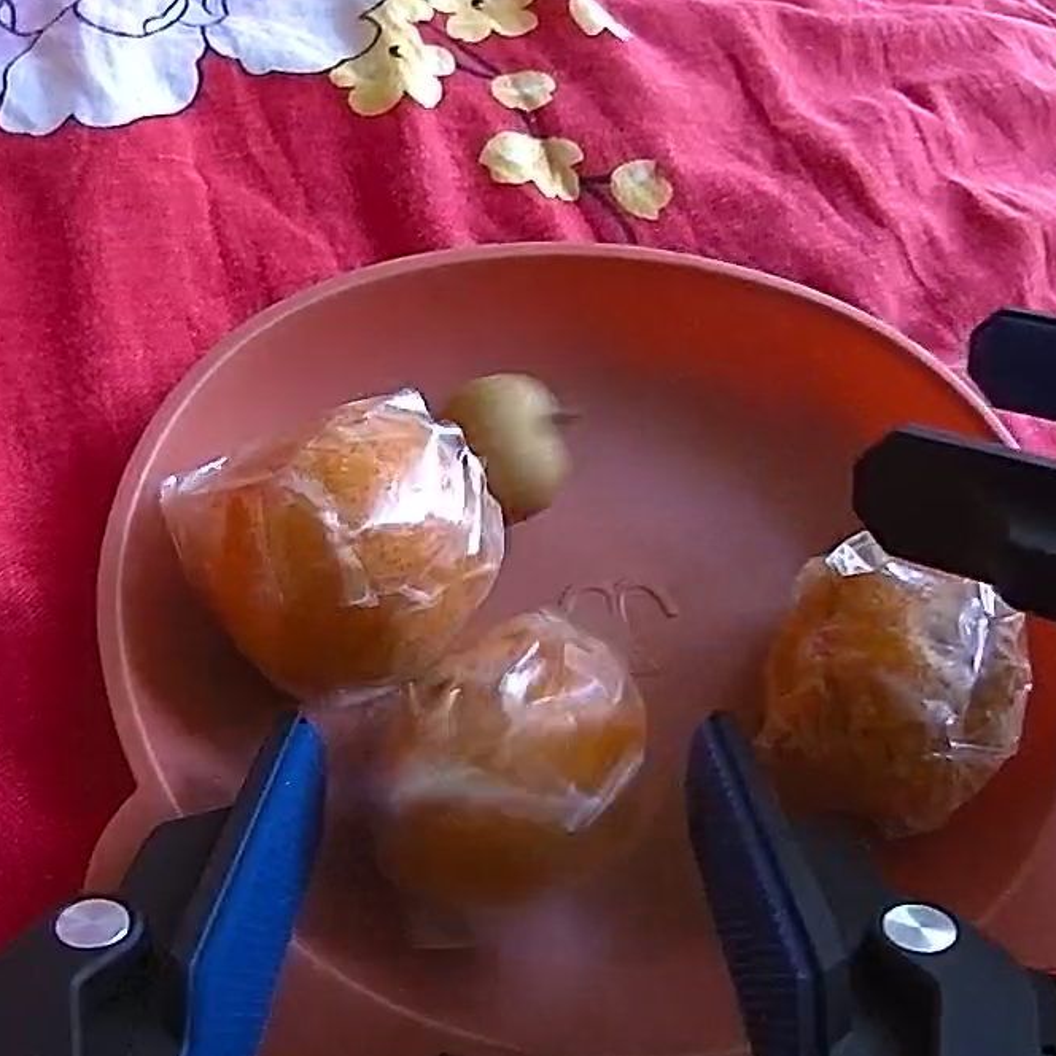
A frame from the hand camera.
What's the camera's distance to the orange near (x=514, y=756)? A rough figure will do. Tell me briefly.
The orange near (x=514, y=756) sits 11 centimetres from the camera.
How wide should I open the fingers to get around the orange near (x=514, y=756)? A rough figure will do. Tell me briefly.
The physical width of the orange near (x=514, y=756) comes out to 3 centimetres.
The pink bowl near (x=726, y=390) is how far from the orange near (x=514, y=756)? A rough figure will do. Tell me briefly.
The 3D distance between the orange near (x=514, y=756) and the pink bowl near (x=726, y=390) comes to 9 centimetres.
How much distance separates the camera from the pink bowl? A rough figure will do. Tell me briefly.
Looking through the camera, the pink bowl is about 18 centimetres away.
